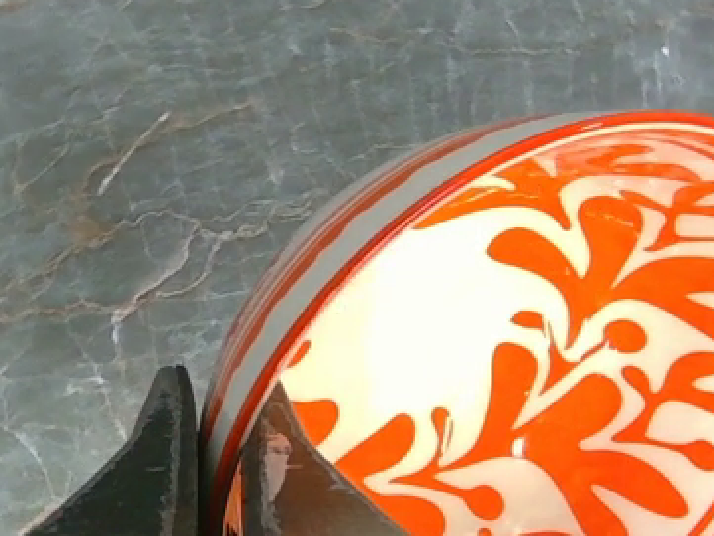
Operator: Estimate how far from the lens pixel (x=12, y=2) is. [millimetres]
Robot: 238 mm
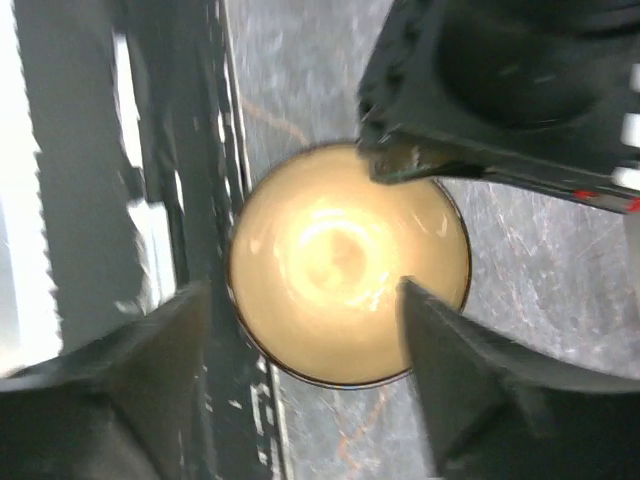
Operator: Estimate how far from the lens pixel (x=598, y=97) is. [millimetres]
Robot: 129 mm
